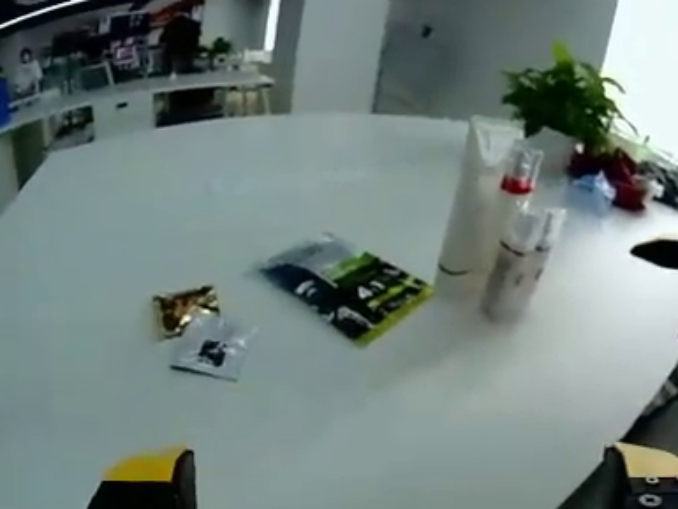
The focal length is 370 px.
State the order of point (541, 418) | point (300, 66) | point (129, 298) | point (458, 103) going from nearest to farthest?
1. point (541, 418)
2. point (129, 298)
3. point (300, 66)
4. point (458, 103)

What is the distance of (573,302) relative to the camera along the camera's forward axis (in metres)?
0.386

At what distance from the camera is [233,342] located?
0.302 metres

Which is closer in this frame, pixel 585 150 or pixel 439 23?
pixel 585 150

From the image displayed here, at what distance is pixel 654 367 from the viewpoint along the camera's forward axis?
28.8 cm

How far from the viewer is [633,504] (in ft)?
0.169

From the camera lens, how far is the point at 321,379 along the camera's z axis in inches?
10.82

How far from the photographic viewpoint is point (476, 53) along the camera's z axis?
2.470 metres

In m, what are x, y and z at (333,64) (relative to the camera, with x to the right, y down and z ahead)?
(-0.081, -1.468, 2.612)

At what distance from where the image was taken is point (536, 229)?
0.969ft

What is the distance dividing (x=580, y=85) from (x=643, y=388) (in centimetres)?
85.8

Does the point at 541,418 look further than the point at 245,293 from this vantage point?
No

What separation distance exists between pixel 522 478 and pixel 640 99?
7.777 feet

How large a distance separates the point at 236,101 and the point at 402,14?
5.682 feet

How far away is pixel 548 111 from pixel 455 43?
229.3cm

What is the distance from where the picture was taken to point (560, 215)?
30.3 centimetres

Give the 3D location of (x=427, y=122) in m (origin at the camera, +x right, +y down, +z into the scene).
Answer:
(0.308, -0.489, 1.277)

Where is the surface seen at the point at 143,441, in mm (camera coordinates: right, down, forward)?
(-142, 124, 211)

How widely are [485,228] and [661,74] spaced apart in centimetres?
222.9

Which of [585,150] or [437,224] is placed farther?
[585,150]

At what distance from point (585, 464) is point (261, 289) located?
13.03 inches

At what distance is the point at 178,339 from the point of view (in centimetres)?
29.7

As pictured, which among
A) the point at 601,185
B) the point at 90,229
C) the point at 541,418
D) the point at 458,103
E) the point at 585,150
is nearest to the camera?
the point at 541,418
